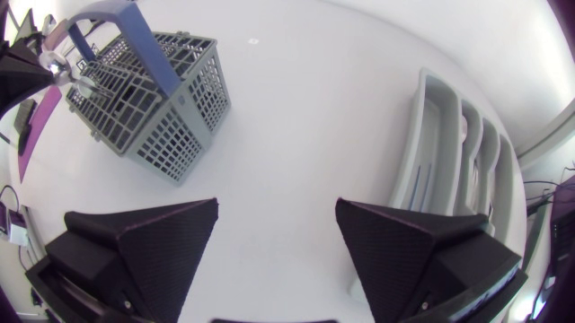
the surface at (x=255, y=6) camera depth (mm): 422
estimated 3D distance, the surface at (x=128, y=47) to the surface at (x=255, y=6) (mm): 349
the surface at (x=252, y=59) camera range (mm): 332
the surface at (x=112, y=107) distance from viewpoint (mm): 153
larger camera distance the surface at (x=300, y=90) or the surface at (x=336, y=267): surface at (x=300, y=90)
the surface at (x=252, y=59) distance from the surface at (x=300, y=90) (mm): 108
